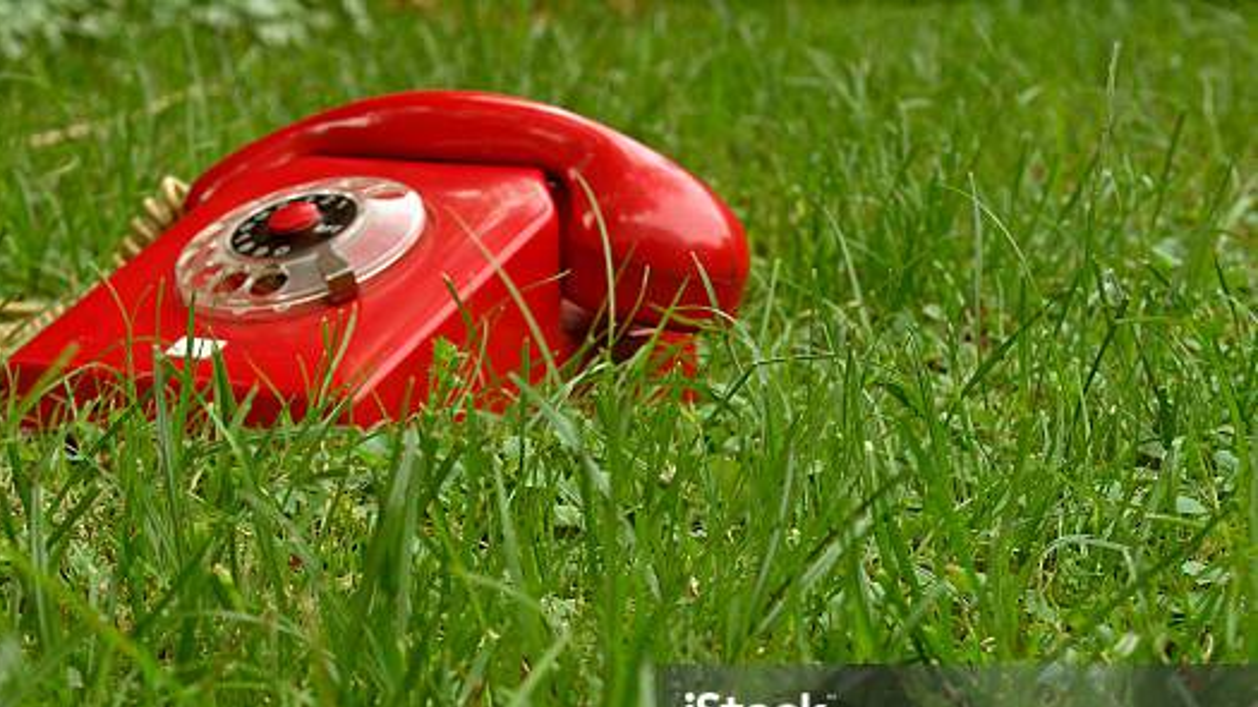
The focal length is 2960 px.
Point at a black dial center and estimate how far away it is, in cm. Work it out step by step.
Pixel: (293, 240)
Edge pixels: (231, 245), (355, 207)
Span in pixels = √((355 - 231)² + (245 - 207)²) = 130 px
True span ≈ 4.3 cm
Distance from the camera = focal length · true span / span in pixels = 2960 · 4.3 / 130 = 97.9 cm
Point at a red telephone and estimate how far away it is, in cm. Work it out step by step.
Pixel: (403, 257)
Edge pixels: (15, 358), (720, 200)
Span in pixels = √((720 - 15)² + (358 - 200)²) = 722 px
True span ≈ 24.0 cm
Distance from the camera = focal length · true span / span in pixels = 2960 · 24.0 / 722 = 98.4 cm
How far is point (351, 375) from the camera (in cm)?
91.6
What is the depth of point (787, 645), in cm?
77.5
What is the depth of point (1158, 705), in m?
0.759
